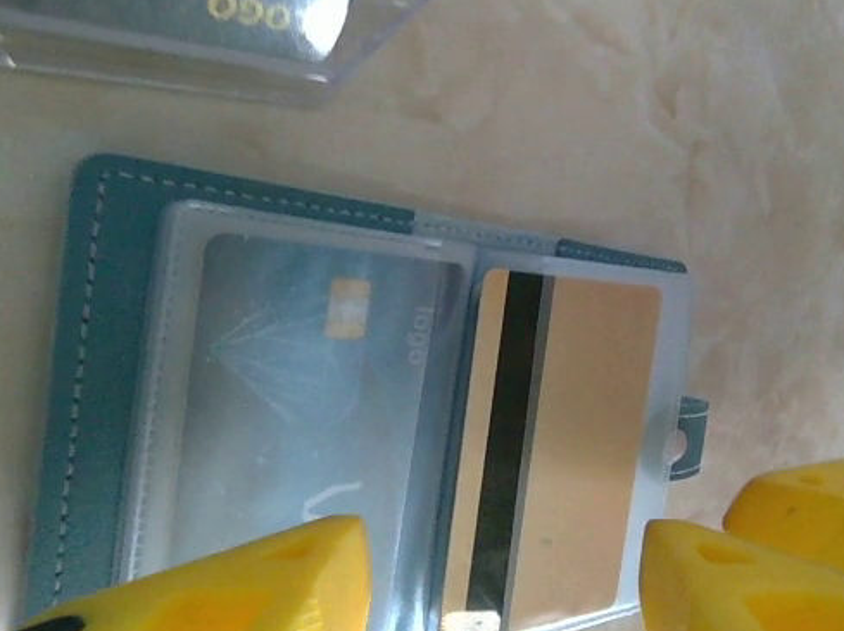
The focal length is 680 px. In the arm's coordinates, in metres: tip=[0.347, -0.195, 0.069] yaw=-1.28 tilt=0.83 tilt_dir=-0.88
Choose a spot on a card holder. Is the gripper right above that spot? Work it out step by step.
Card holder: pixel (282, 357)
Going straight down, the gripper lands at: (335, 462)
Gap right in the image: about -0.008 m
Gap up in the image: about 0.021 m
Image right, in the arm's axes = (cos(yaw), sin(yaw)) = (cos(-1.28), sin(-1.28)) = (0.287, -0.958)
Image up, in the arm's axes = (-sin(yaw), cos(yaw)) = (0.958, 0.287)
Move = gap right * image right + gap up * image up = -0.008 * (0.287, -0.958) + 0.021 * (0.958, 0.287) = (0.018, 0.014) m
New position = tip + move = (0.347, -0.195) + (0.018, 0.014) = (0.365, -0.181) m
Distance to move = sqrt(0.018^2 + 0.014^2) = 0.023 m
Lined up (within 0.02 m)? 0.023 >= 0.02, so no
